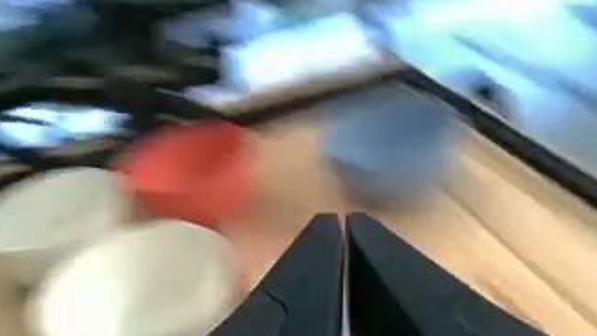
The camera's distance to point (409, 194) comes out to 613 millimeters.
Seen from the camera, of point (302, 316) and point (19, 214) the further one is point (19, 214).
Between point (152, 252) and point (143, 66), the lens is nearest to point (152, 252).
By my estimate, point (506, 150) is 665 millimeters from the camera.
Going straight from point (409, 194) to point (492, 196) covers 81 millimeters.
Measured from the camera, point (492, 196) is 599 millimeters away.
